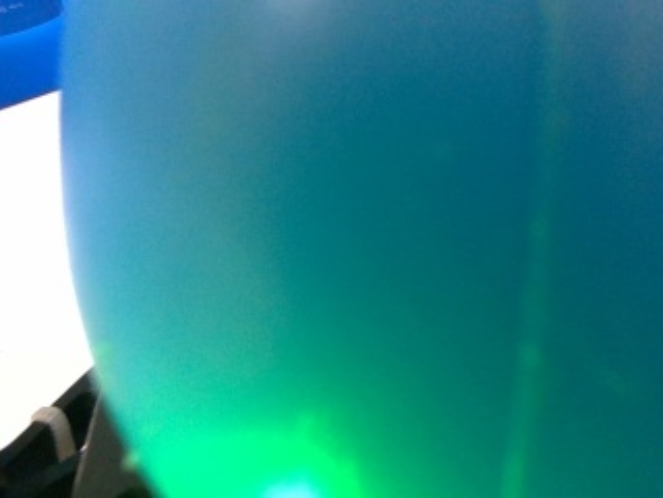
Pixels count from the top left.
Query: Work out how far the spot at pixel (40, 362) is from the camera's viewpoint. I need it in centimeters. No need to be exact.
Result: The camera sees the spot at pixel (40, 362) at a depth of 18 cm.
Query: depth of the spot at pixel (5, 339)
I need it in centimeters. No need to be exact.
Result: The spot at pixel (5, 339) sits 19 cm from the camera.
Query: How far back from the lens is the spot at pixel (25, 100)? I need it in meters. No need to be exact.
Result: From the viewpoint of this photo, the spot at pixel (25, 100) is 0.32 m away.
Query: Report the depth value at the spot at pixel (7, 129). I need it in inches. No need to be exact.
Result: The spot at pixel (7, 129) is at a depth of 12 in.
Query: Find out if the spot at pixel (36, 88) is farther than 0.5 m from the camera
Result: no
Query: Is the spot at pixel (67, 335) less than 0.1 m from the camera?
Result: no
